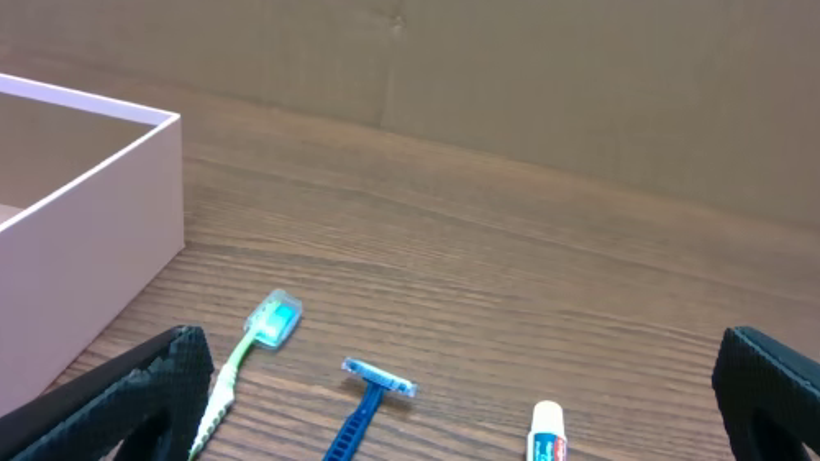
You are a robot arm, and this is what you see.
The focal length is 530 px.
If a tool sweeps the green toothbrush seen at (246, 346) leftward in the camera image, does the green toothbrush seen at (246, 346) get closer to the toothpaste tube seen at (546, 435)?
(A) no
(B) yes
A

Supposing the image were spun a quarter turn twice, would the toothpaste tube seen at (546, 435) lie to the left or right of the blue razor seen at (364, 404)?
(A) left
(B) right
A

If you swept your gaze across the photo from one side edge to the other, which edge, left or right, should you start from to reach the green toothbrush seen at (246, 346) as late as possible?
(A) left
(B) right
B

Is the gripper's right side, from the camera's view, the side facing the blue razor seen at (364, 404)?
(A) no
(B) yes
A

